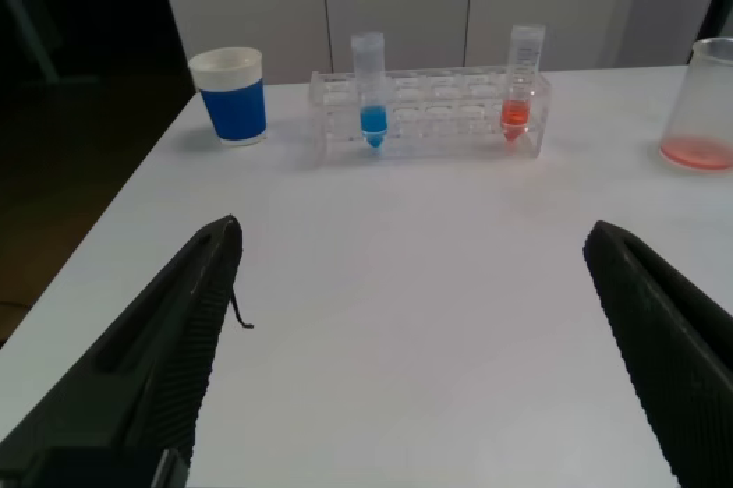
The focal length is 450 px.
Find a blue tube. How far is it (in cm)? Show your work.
Pixel: (372, 102)
Edge pixels: (366, 32), (377, 150)
Apparent span = √((377 − 366)² + (150 − 32)²) = 119 px
True span ≈ 11.4 cm
Depth = focal length × true span ÷ apparent span = 450 × 11.4 ÷ 119 = 43.1 cm
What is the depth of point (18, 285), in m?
1.519
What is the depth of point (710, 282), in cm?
33.1
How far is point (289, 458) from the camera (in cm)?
24.8
